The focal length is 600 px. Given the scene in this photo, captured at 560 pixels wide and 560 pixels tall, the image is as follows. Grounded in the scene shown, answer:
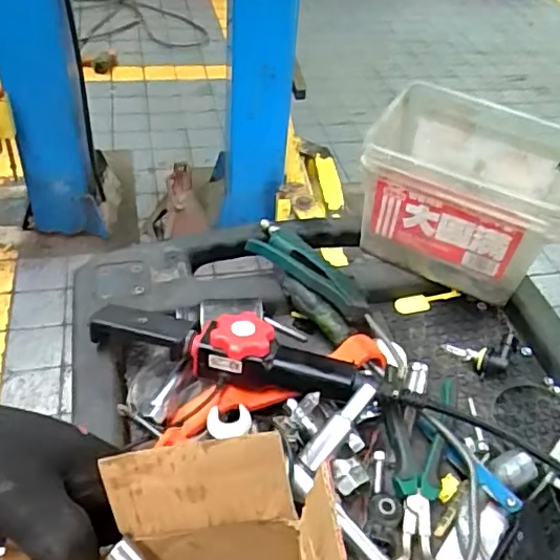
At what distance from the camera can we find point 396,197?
22.78 inches

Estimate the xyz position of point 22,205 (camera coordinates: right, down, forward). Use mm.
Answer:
(-931, -273, 2212)

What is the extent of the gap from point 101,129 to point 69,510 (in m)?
2.707

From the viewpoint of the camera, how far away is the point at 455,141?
66.9 centimetres

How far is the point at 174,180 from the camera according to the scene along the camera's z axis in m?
1.947

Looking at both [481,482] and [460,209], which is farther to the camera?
[460,209]

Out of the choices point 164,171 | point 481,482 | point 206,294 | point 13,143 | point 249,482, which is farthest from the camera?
point 164,171

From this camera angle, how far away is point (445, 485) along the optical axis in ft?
1.611

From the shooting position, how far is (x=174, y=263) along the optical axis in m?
0.617

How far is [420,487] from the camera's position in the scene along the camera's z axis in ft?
1.527

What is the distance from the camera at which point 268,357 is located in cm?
49.8

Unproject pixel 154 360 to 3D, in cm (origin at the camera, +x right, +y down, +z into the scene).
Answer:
(-11.4, 7.3, 55.6)

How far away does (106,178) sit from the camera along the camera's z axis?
7.491ft

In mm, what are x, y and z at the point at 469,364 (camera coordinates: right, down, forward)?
(183, 81, 577)

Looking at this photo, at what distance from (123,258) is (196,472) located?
1.145ft

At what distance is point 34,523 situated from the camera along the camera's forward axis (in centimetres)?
28.2

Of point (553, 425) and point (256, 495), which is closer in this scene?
point (256, 495)

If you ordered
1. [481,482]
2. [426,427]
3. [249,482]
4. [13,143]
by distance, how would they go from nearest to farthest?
[249,482] → [481,482] → [426,427] → [13,143]

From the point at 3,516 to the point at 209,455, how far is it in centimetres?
9.6

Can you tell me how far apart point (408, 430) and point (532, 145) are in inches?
13.25

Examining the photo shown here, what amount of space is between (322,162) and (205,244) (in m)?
1.714

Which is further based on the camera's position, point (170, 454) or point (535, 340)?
point (535, 340)

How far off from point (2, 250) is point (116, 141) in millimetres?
884
